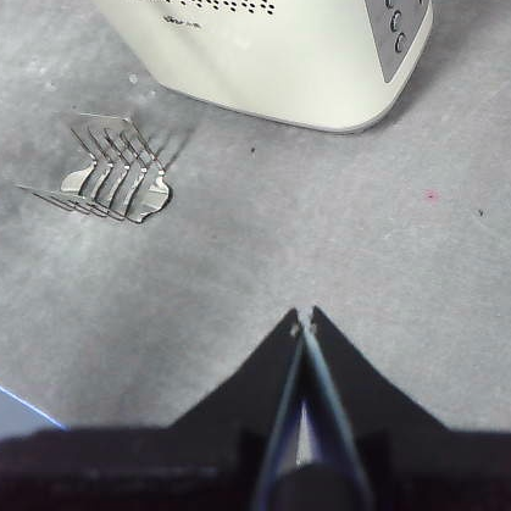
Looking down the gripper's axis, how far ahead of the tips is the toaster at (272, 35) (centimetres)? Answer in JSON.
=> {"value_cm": 26.3}
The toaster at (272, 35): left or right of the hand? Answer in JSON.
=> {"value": "left"}
